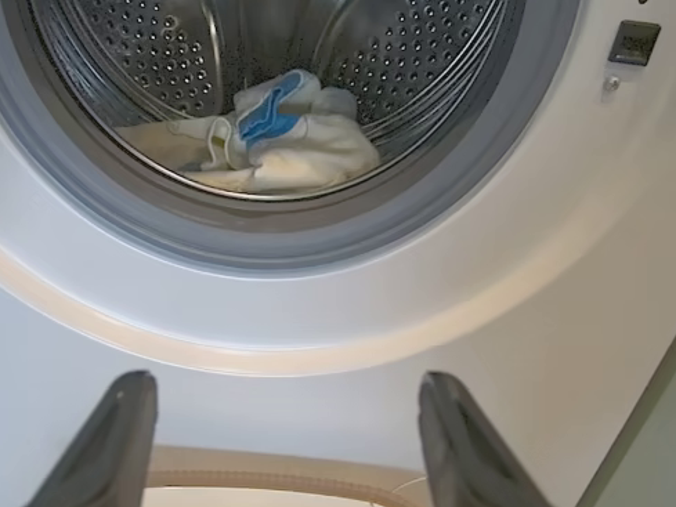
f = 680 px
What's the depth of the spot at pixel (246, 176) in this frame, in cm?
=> 52.9 cm from the camera.
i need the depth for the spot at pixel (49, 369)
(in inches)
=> 18.9 in from the camera.
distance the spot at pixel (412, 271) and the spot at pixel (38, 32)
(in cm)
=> Somewhere around 27.4 cm.
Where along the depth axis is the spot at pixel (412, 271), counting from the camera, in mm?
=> I'd say 456 mm.
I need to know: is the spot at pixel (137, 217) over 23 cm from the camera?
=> Yes.
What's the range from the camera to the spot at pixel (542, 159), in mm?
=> 412 mm.
